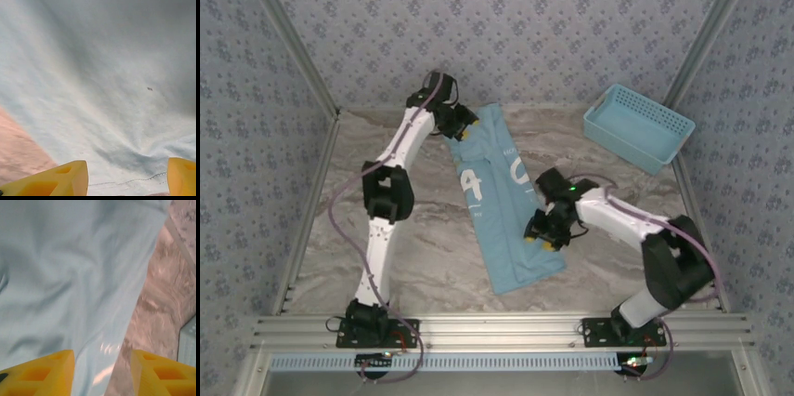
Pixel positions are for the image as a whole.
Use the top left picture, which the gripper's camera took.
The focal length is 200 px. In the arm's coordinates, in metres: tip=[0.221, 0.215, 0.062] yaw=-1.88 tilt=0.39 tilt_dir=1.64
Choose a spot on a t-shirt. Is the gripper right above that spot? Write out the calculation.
T-shirt: pixel (129, 62)
Going straight down, the gripper lands at: (155, 101)
Error right in the picture ≈ -0.018 m
Error up in the picture ≈ 0.027 m
Picture right, in the arm's axes = (cos(yaw), sin(yaw)) = (cos(-1.88), sin(-1.88)) = (-0.304, -0.953)
Picture up, in the arm's axes = (-sin(yaw), cos(yaw)) = (0.953, -0.304)
Move = error right × picture right + error up × picture up = -0.018 × (-0.304, -0.953) + 0.027 × (0.953, -0.304) = (0.031, 0.009) m
Goal = tip + move = (0.221, 0.215) + (0.031, 0.009) = (0.252, 0.224) m
Distance to move = √(0.031² + 0.009²) = 0.032 m
Lined up (within 0.02 m)? 0.032 ≥ 0.02, so no
